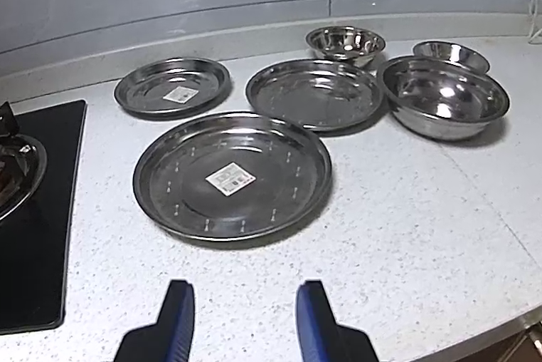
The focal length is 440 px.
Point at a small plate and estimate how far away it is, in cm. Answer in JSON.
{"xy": [173, 88], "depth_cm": 66.7}
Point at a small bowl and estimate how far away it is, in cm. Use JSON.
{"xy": [346, 45], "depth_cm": 71.2}
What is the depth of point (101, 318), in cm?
35.7
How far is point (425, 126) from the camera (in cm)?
50.2
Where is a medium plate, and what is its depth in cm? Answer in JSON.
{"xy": [314, 93], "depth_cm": 62.1}
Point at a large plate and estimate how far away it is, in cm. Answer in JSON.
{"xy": [232, 178], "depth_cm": 48.9}
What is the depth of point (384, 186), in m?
0.465
